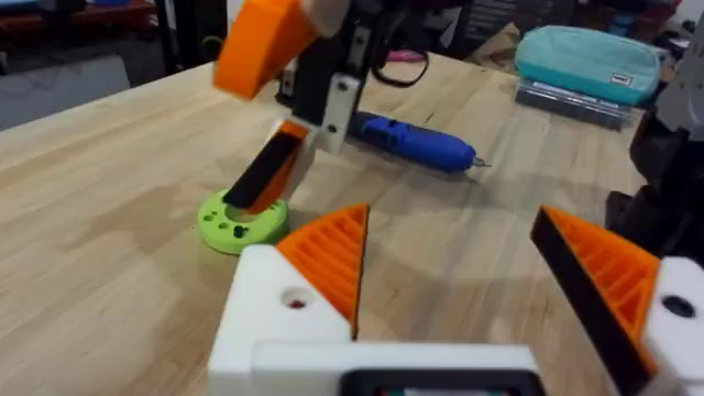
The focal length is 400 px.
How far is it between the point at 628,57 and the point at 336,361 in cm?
83.8

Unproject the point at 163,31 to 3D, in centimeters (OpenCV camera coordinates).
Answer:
(-117.1, -107.7, 252.6)

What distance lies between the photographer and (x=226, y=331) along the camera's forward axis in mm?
99

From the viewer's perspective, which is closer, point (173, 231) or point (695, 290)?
point (695, 290)

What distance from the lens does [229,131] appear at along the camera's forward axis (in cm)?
56.3

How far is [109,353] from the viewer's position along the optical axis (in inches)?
11.49

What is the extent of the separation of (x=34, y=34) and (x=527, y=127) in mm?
1465

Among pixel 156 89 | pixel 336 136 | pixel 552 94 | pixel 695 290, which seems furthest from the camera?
pixel 552 94

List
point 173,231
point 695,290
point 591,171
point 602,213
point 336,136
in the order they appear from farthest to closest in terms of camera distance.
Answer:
point 591,171, point 602,213, point 173,231, point 336,136, point 695,290

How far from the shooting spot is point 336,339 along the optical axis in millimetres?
97

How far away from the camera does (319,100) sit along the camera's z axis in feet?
1.00

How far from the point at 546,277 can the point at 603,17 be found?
168.6cm

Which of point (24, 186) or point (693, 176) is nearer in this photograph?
point (693, 176)

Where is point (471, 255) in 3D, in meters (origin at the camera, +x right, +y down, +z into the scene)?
(0.127, 0.056, 0.416)

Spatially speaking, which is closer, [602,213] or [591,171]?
[602,213]

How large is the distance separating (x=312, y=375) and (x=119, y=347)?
274mm

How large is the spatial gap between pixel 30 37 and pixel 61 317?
1.35 meters

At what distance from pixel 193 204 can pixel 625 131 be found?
0.72 metres

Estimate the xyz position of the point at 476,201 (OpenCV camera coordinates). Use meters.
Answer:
(0.158, 0.000, 0.494)

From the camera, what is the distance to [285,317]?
0.339ft

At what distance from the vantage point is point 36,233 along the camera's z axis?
375mm

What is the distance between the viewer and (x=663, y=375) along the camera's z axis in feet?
0.32

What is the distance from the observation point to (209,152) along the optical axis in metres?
0.52
